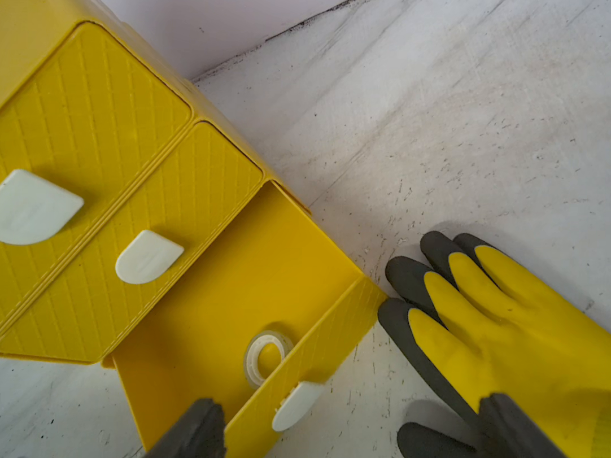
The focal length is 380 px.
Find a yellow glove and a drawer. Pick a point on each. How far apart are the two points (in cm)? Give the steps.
Yellow glove: pixel (483, 326), depth ≈ 23.4 cm
Drawer: pixel (83, 314), depth ≈ 25.6 cm
Offset in the image plane ≈ 26.1 cm
Depth offset = 25.6 − 23.4 = 2.2 cm
Straight-line distance = √(offset in the image plane² + depth offset²) = √(26.1² + 2.2²) = 26.2 cm
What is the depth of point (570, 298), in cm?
24.5
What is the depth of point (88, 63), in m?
0.184
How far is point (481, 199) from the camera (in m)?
0.298
